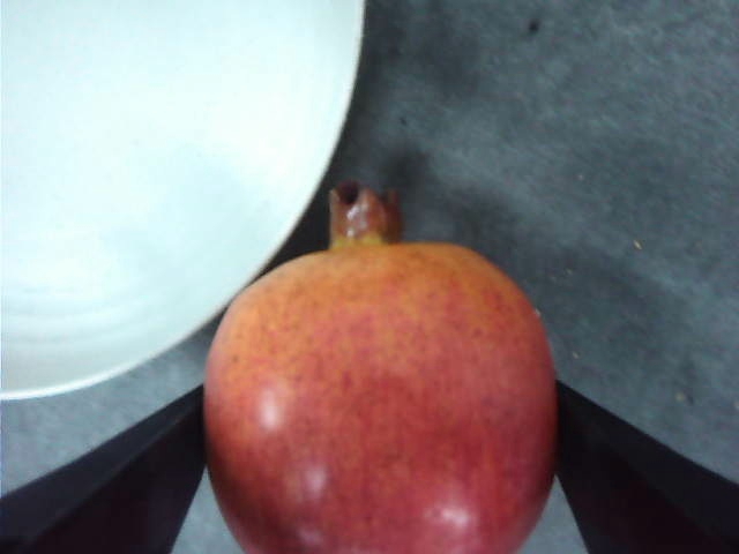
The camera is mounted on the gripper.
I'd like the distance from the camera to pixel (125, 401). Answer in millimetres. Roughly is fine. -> 159mm
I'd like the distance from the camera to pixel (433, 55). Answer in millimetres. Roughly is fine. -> 145mm
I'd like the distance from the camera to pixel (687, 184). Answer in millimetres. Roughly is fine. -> 143mm
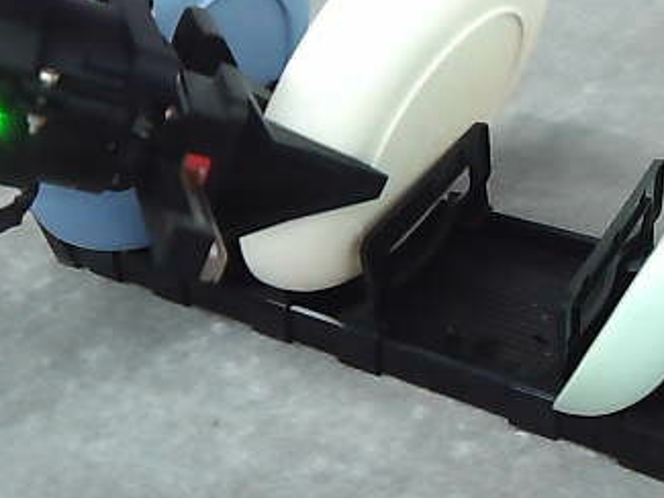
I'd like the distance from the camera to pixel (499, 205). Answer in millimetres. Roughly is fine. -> 513mm
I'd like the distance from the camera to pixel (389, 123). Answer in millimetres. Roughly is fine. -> 351mm
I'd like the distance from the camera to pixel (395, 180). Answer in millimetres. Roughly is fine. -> 388mm
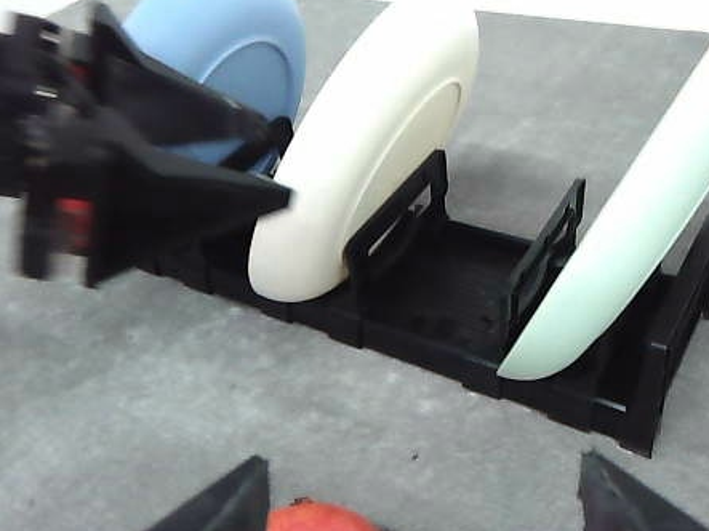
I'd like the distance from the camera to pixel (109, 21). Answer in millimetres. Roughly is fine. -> 328mm
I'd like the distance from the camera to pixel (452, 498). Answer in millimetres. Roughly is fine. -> 345mm
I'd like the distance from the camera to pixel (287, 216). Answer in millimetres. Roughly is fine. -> 341mm
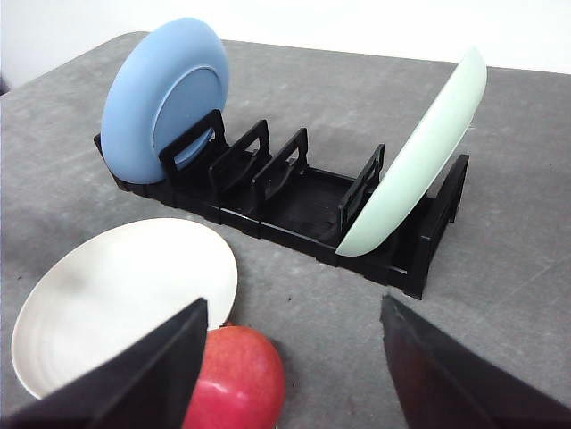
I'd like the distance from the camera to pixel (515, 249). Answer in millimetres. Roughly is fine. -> 384mm
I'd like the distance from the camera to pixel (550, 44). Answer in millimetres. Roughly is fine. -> 590mm
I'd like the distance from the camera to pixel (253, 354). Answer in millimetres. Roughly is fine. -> 268mm
